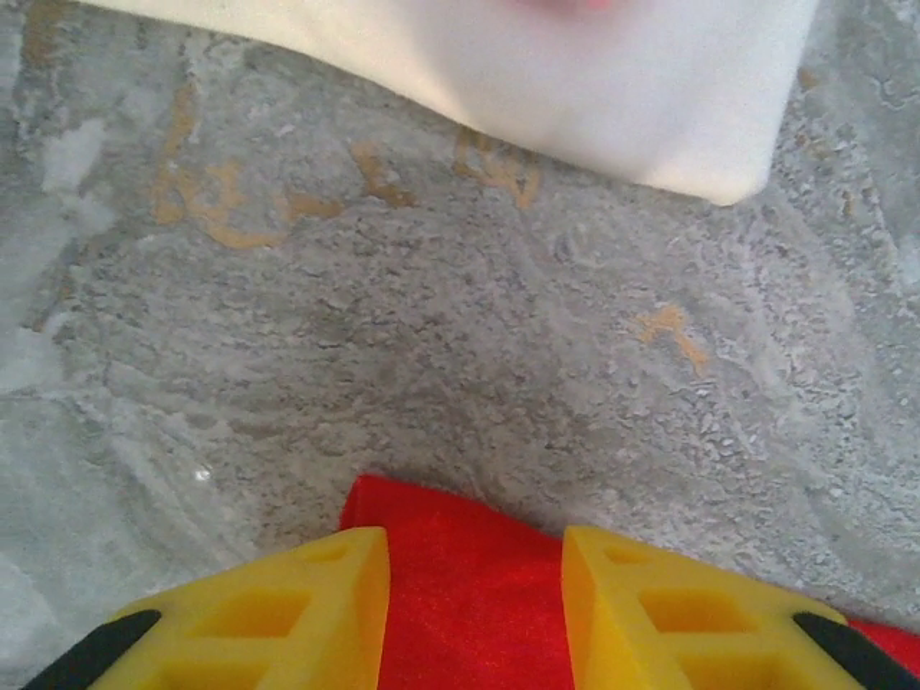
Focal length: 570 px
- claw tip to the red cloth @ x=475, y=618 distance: 0.015 m
